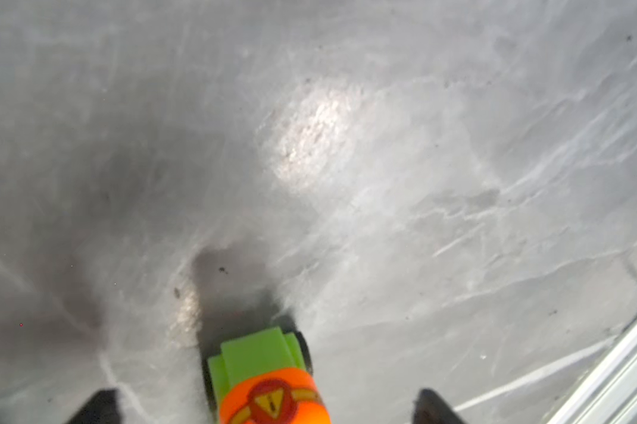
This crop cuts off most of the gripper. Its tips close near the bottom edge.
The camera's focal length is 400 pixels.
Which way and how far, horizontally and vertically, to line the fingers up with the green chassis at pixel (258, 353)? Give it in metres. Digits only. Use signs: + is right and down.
(-0.001, -0.004)

